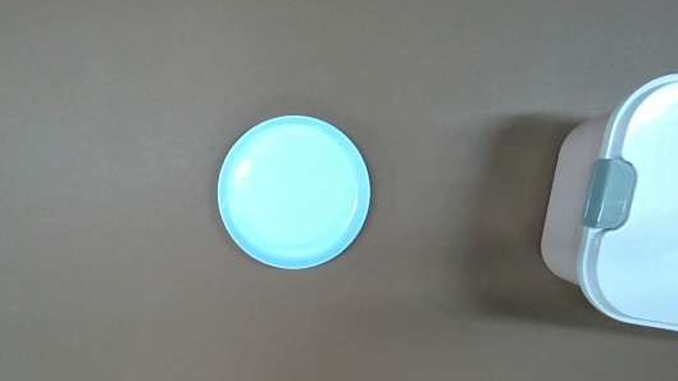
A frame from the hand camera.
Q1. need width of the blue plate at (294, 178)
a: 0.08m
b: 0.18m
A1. b

